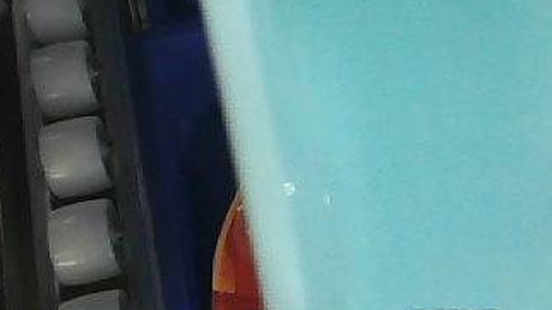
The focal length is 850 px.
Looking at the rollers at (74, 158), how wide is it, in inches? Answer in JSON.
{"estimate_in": 1.0}

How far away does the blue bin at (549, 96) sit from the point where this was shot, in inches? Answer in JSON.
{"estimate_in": 7.5}

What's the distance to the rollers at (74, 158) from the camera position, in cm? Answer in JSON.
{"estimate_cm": 33.6}

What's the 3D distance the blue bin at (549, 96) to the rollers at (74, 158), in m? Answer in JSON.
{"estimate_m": 0.213}

